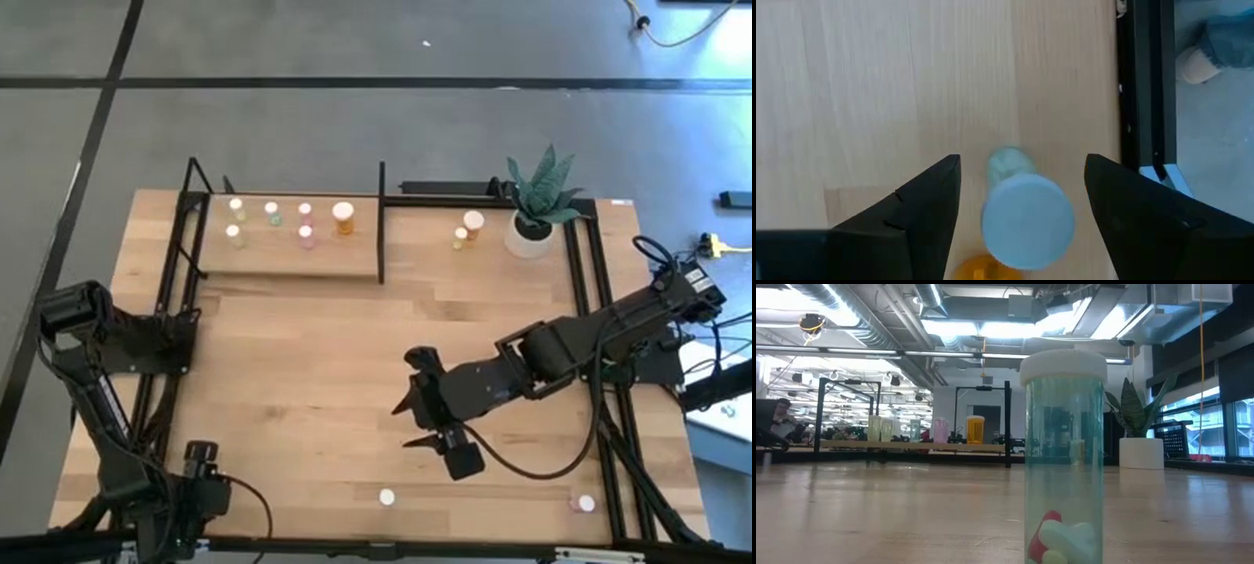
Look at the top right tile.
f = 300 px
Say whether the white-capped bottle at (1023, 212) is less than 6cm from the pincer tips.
yes
